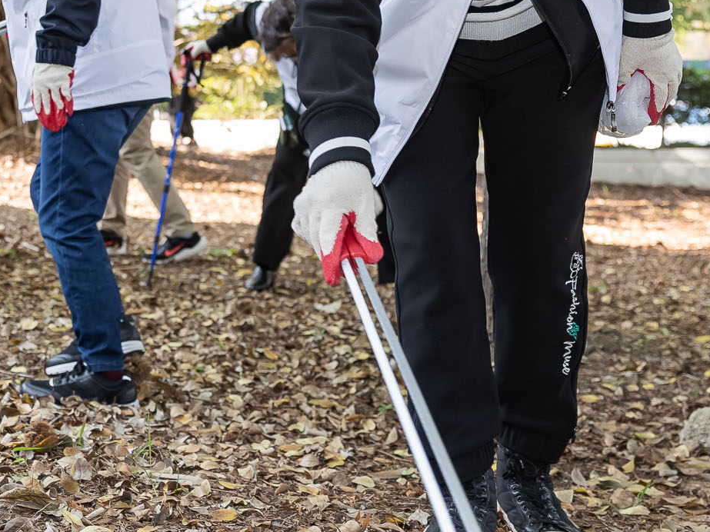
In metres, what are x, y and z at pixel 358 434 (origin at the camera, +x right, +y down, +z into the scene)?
(0.00, 0.51, 4.00)

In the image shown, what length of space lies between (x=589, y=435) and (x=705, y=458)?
1.15 feet

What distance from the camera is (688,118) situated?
16.5 meters

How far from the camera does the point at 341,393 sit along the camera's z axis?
14.7 feet

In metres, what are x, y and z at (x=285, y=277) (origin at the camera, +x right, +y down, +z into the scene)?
(-0.36, 0.06, 6.55)

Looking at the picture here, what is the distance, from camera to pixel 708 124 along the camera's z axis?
1673cm

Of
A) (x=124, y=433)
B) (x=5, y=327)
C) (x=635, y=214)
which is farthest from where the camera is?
(x=635, y=214)

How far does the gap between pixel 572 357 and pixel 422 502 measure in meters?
0.69

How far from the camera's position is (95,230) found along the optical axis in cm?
375

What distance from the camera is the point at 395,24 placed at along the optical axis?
2.49m

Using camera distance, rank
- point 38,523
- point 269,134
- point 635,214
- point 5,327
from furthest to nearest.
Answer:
1. point 269,134
2. point 635,214
3. point 5,327
4. point 38,523

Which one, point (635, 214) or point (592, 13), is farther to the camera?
point (635, 214)

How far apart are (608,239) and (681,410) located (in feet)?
17.9

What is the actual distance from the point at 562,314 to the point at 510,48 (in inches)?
23.5

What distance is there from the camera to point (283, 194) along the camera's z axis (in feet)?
19.7

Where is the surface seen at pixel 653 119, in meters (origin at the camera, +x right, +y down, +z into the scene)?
(0.64, -0.32, 2.79)

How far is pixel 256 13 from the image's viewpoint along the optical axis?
569cm

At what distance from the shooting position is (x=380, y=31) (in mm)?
2449

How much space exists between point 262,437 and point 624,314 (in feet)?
10.4

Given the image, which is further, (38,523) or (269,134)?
(269,134)

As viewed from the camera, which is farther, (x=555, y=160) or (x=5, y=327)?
(x=5, y=327)

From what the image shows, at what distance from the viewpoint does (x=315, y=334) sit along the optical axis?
5380mm

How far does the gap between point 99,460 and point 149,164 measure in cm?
363
